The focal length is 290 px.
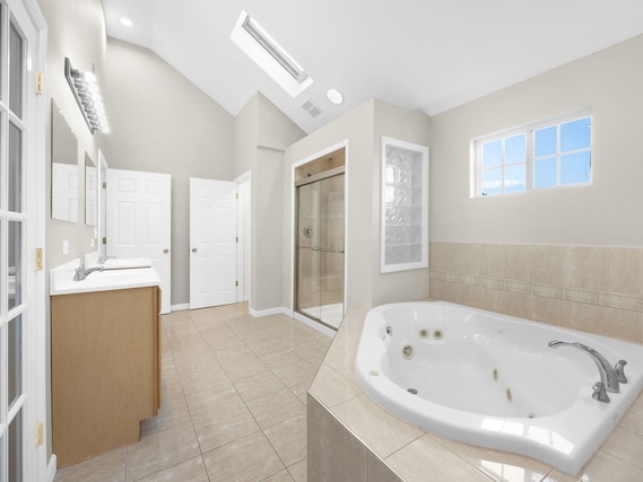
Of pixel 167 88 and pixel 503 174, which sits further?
pixel 167 88

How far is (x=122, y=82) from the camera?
3882 mm

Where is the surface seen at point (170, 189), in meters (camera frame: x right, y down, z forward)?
(-2.12, -0.73, 4.06)

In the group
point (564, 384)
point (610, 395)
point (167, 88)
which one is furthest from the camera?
point (167, 88)

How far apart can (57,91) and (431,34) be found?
2.45 meters

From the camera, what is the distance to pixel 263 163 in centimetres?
384

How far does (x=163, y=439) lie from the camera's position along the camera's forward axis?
161 cm

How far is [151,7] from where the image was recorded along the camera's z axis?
3.39 meters

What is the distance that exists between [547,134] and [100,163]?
427 cm

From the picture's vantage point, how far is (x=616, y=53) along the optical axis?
68.3 inches

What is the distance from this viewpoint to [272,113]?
3858 mm

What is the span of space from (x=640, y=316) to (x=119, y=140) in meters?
5.40

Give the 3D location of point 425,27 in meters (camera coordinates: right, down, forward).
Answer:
(0.78, -1.61, 2.14)

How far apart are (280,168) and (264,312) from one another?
1.97 metres

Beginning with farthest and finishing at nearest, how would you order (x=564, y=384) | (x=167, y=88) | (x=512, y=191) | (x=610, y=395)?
(x=167, y=88) > (x=512, y=191) > (x=564, y=384) > (x=610, y=395)

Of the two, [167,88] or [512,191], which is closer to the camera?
[512,191]

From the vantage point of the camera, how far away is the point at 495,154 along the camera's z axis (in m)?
2.45

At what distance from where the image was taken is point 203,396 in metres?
2.02

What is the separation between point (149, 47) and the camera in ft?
13.4

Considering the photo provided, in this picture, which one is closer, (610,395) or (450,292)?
(610,395)

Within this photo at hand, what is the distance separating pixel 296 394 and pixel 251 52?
142 inches

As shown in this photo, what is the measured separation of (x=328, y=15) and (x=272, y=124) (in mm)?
1620

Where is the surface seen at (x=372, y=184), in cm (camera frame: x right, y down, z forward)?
(45, -49, 248)
